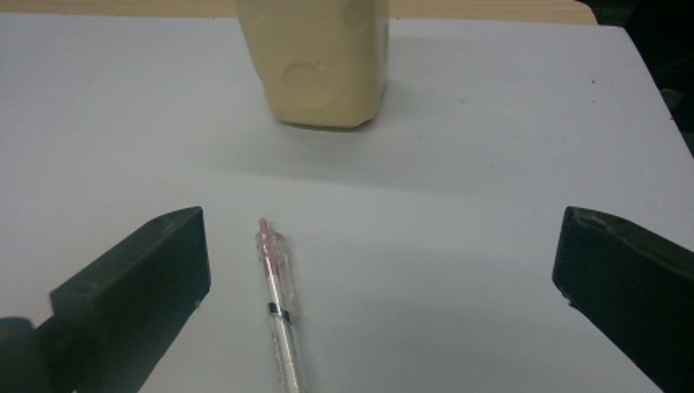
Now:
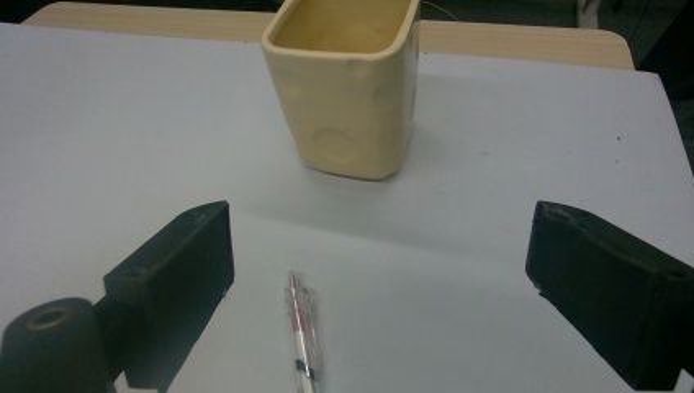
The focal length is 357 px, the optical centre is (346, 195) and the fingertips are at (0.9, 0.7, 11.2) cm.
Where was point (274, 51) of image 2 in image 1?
out of view
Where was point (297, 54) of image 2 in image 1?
out of view
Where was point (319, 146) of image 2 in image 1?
[290, 89]
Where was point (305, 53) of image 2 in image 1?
out of view
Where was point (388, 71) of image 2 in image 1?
out of view
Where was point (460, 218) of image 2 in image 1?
[442, 161]
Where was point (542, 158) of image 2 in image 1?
[521, 103]
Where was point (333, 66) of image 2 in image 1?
out of view
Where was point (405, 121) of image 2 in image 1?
[378, 60]
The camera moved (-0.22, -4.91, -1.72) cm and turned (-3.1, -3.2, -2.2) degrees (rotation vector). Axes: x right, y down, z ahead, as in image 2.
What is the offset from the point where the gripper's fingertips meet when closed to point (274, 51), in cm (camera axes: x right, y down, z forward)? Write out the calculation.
Same point in image 1: out of view, so can't triangulate
Estimated depth ≈ 19.2 cm
Right of the camera = (x - centre x) * depth / focal length = (274 - 346) * 19.2 / 357 = -3.9 cm
Down from the camera = (y - centre y) * depth / focal length = (51 - 195) * 19.2 / 357 = -7.7 cm
From the fingertips = (right, down, depth) - fingertips = (-3.9, -7.7, 19.2) - (0.9, 0.7, 11.2) = (-4.8, -8.4, 8.0) cm
Is that point where the fingertips would close? no
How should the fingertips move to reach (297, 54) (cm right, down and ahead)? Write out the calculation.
Same point in image 1: out of view, so can't triangulate
Estimated depth ≈ 18.7 cm
Right of the camera = (x - centre x) * depth / focal length = (297 - 346) * 18.7 / 357 = -2.6 cm
Down from the camera = (y - centre y) * depth / focal length = (54 - 195) * 18.7 / 357 = -7.4 cm
From the fingertips = (right, down, depth) - fingertips = (-2.6, -7.4, 18.7) - (0.9, 0.7, 11.2) = (-3.5, -8.1, 7.5) cm
Is that point where the fingertips would close? no
